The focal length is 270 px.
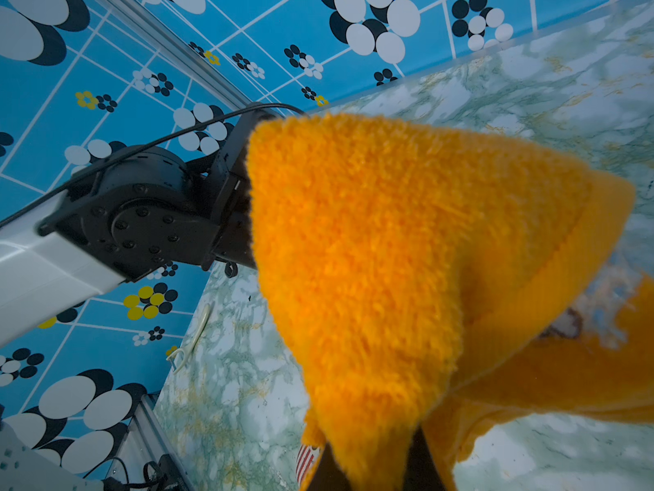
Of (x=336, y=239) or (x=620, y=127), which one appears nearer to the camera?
(x=336, y=239)

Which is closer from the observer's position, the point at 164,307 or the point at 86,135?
the point at 86,135

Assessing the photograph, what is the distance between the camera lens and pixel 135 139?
665 mm

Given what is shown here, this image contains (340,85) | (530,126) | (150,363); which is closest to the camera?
(530,126)

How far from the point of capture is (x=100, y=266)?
0.208 m

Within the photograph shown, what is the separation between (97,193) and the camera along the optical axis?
18.7cm

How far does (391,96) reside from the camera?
47.5 cm

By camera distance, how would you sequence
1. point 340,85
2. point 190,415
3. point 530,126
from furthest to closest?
point 340,85 → point 190,415 → point 530,126

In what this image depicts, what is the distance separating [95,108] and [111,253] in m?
0.587

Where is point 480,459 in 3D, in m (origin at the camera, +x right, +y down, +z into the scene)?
(0.135, 0.175, 0.227)

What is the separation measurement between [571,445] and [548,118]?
301 mm

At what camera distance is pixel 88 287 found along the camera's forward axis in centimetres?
21.7

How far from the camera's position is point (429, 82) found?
0.424 metres

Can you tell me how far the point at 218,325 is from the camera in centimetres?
61.0

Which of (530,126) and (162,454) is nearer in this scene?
(530,126)

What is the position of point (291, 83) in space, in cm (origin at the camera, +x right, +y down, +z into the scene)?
(-8.0, -36.1, 66.3)

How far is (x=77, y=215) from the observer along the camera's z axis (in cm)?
19.0

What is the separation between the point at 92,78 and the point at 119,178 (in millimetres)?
607

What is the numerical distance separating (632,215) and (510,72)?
0.232 meters

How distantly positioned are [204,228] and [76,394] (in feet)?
2.126

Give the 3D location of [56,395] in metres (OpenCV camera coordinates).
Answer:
(-0.509, 0.266, 0.606)

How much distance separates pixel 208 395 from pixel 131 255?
16.65 inches

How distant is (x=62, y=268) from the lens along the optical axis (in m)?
0.205
